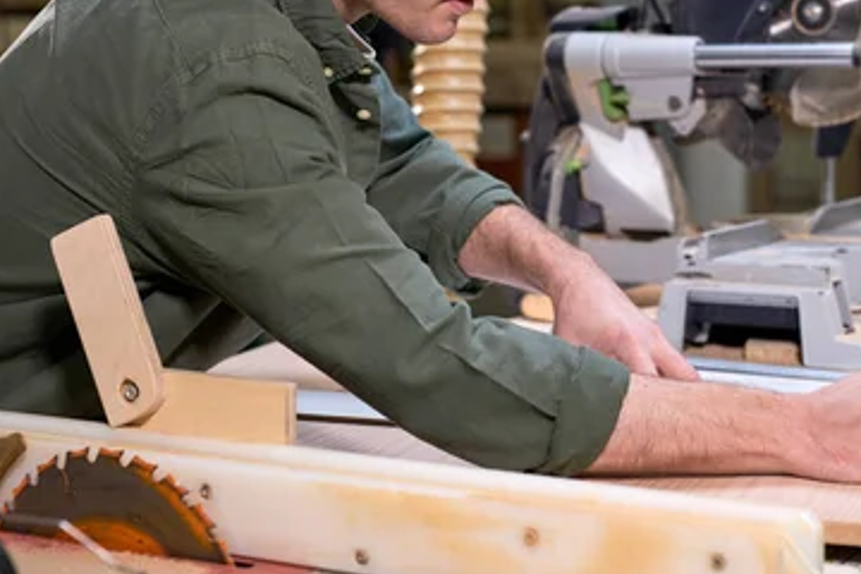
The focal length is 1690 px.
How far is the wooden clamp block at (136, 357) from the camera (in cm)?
130.9
